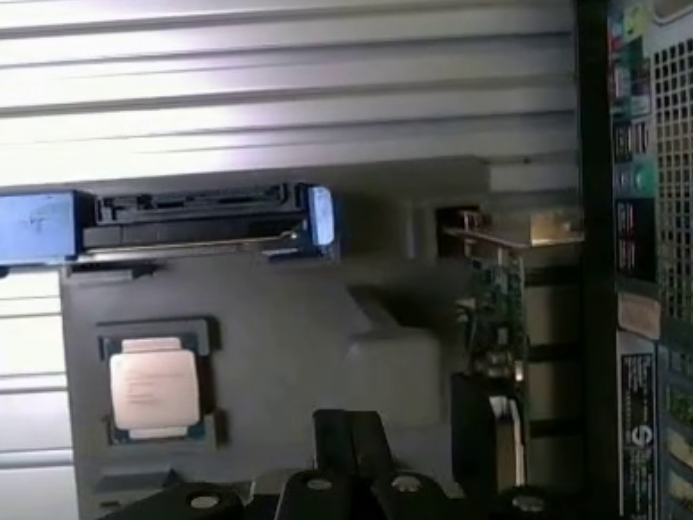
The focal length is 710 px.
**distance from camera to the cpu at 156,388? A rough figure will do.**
Roughly 33 cm

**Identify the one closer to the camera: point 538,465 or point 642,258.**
Point 642,258

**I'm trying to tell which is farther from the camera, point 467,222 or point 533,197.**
Point 533,197

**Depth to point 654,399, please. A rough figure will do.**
Roughly 35 cm

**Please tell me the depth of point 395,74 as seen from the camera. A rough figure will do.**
Roughly 35 cm

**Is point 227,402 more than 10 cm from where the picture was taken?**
Yes

